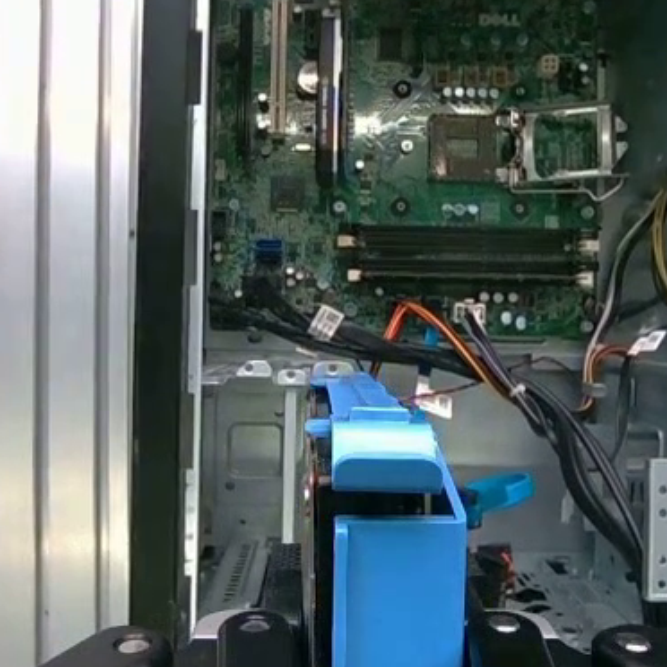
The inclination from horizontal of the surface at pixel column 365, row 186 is 1°.
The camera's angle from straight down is 1°.
